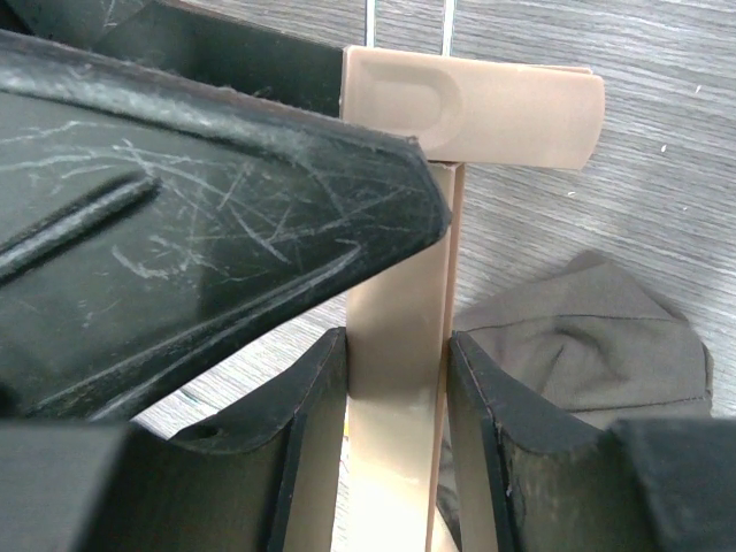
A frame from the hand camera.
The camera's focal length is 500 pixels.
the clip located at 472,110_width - 21mm.
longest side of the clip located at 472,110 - 57mm.
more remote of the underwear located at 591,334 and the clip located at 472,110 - The underwear.
